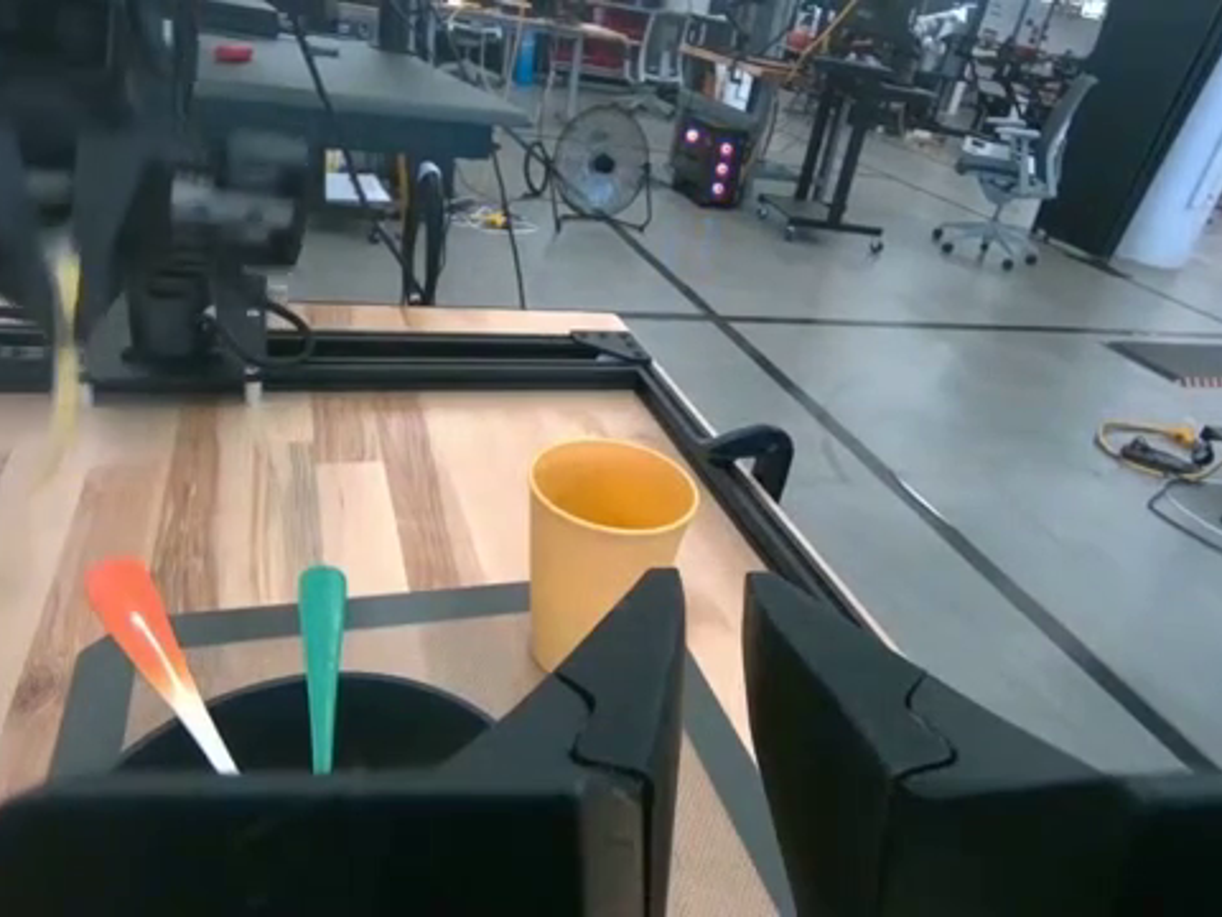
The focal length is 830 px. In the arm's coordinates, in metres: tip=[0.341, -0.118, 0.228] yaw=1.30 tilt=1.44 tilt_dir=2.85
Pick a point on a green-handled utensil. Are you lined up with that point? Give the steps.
Green-handled utensil: at (319, 582)
Spot straight below the gripper: below the picture
Gap right in the picture ~ -0.104 m
Gap up in the picture ~ 0.159 m
Picture right, in the arm's axes = (cos(yaw), sin(yaw)) = (cos(1.30), sin(1.30)) = (0.267, 0.964)
Picture up, in the arm's axes = (-sin(yaw), cos(yaw)) = (-0.964, 0.267)
Move = gap right * picture right + gap up * picture up = -0.104 * (0.267, 0.964) + 0.159 * (-0.964, 0.267) = (-0.181, -0.058) m
New position = tip + move = (0.341, -0.118) + (-0.181, -0.058) = (0.160, -0.176) m
Length of the move = sqrt((-0.181)**2 + (-0.058)**2) = 0.190 m
Lined up (within 0.02 m)? 0.190 >= 0.02, so no
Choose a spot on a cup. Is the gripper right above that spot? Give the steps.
Cup: at (614, 492)
Spot straight below the gripper: below the picture
Gap right in the picture ~ 0.005 m
Gap up in the picture ~ 0.277 m
Picture right, in the arm's axes = (cos(yaw), sin(yaw)) = (cos(1.30), sin(1.30)) = (0.267, 0.964)
Picture up, in the arm's axes = (-sin(yaw), cos(yaw)) = (-0.964, 0.267)
Move = gap right * picture right + gap up * picture up = 0.005 * (0.267, 0.964) + 0.277 * (-0.964, 0.267) = (-0.266, 0.079) m
New position = tip + move = (0.341, -0.118) + (-0.266, 0.079) = (0.075, -0.039) m
Length of the move = sqrt((-0.266)**2 + 0.079**2) = 0.277 m
Lined up (within 0.02 m)? 0.277 >= 0.02, so no
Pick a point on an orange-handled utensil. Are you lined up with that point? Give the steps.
Orange-handled utensil: at (128, 602)
Spot straight below the gripper: below the picture
Gap right in the picture ~ -0.159 m
Gap up in the picture ~ 0.133 m
Picture right, in the arm's axes = (cos(yaw), sin(yaw)) = (cos(1.30), sin(1.30)) = (0.267, 0.964)
Picture up, in the arm's axes = (-sin(yaw), cos(yaw)) = (-0.964, 0.267)
Move = gap right * picture right + gap up * picture up = -0.159 * (0.267, 0.964) + 0.133 * (-0.964, 0.267) = (-0.171, -0.118) m
New position = tip + move = (0.341, -0.118) + (-0.171, -0.118) = (0.170, -0.236) m
Length of the move = sqrt((-0.171)**2 + (-0.118)**2) = 0.208 m
Lined up (within 0.02 m)? 0.208 >= 0.02, so no
